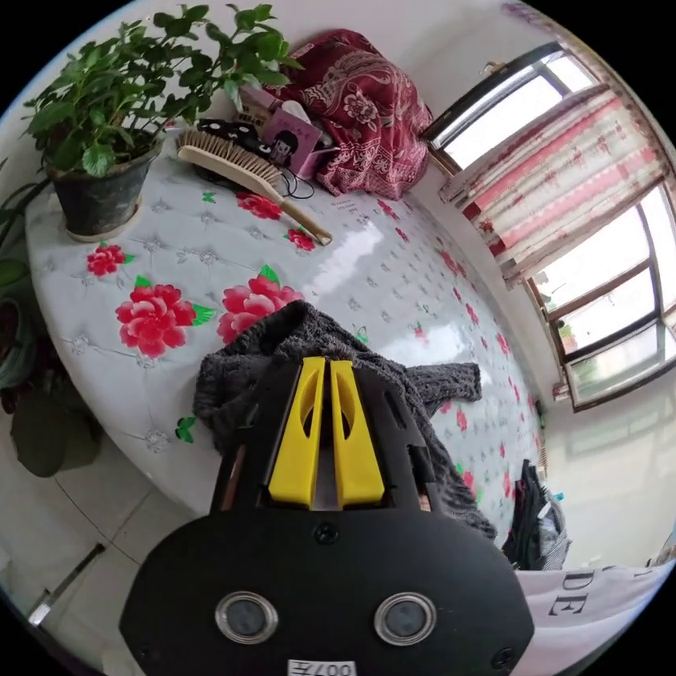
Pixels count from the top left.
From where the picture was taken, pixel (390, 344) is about 65.3 cm away.
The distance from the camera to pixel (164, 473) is 22.4 cm.
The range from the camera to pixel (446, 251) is 155.0 cm.
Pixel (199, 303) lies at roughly 37.1 cm from the camera.
